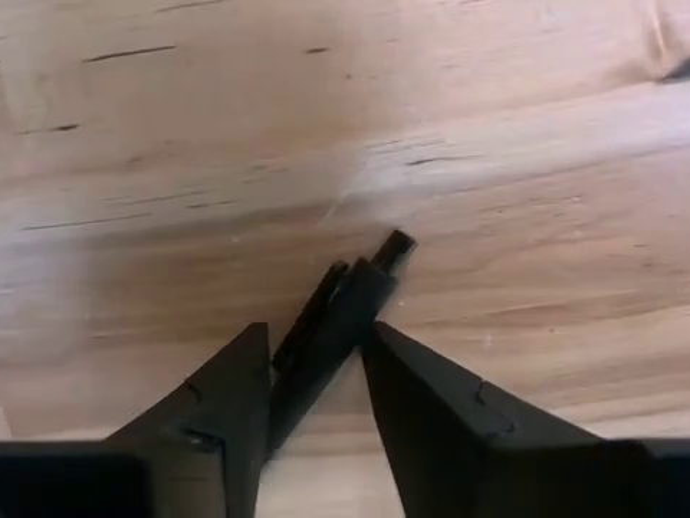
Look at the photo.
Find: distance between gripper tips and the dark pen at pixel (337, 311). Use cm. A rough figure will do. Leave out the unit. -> 1
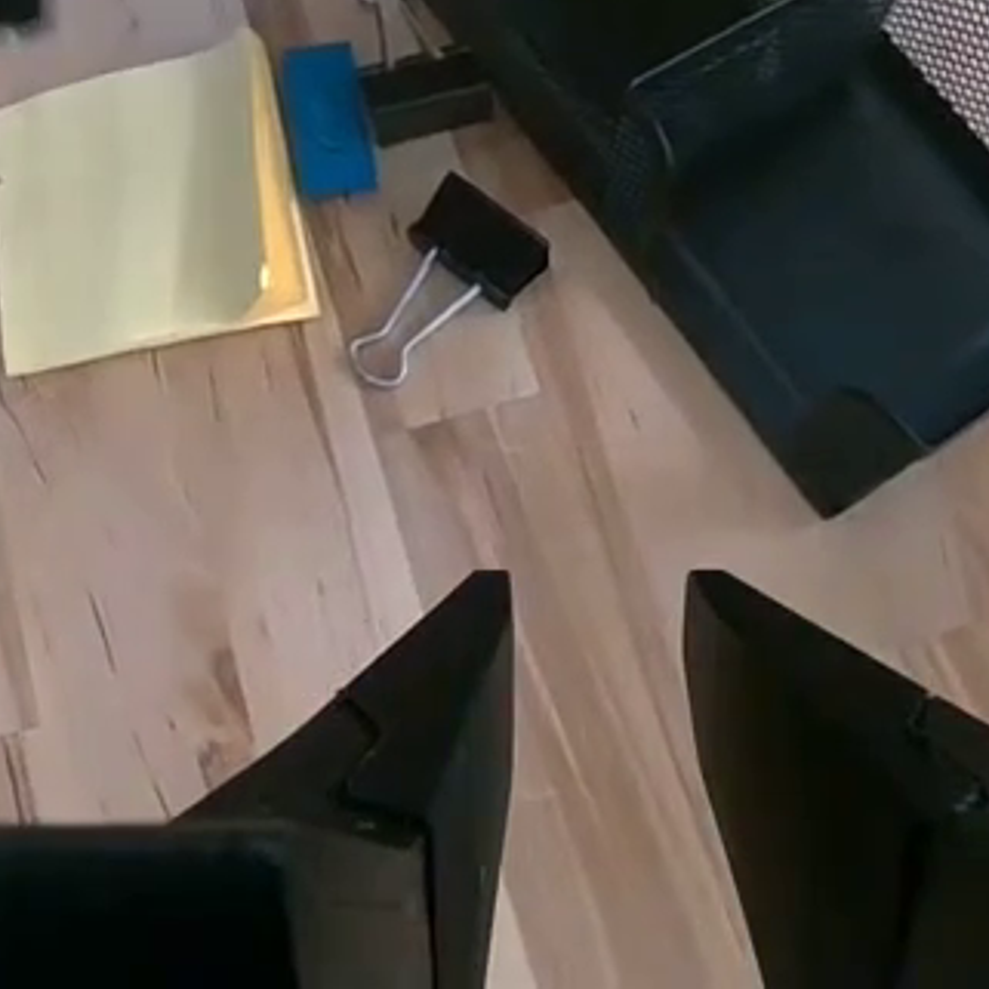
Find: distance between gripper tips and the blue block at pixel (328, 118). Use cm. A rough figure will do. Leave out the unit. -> 20
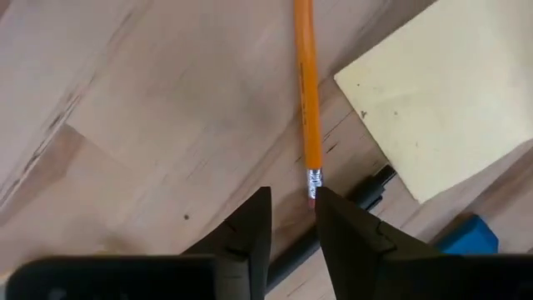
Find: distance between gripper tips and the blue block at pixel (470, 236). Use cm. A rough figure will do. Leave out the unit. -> 10
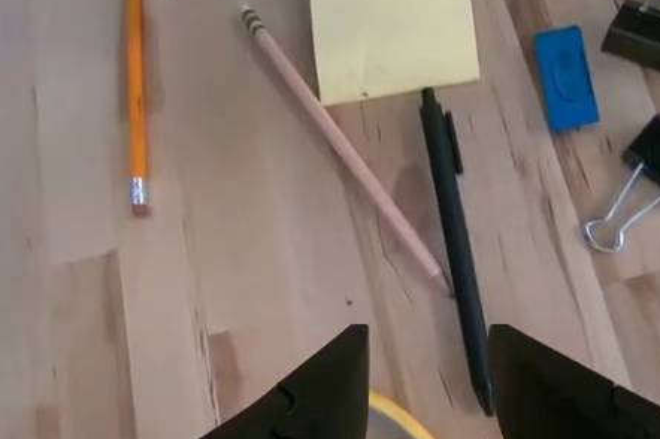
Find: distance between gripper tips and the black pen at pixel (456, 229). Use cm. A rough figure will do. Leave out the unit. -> 10
